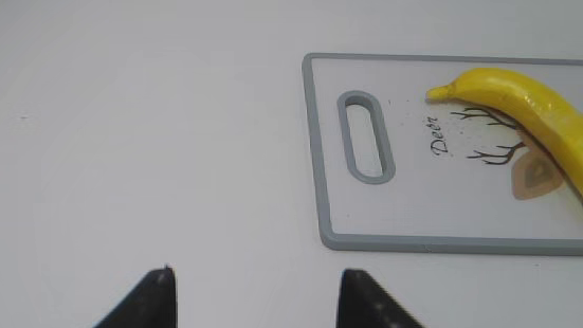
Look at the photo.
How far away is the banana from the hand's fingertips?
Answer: Approx. 41.9 centimeters
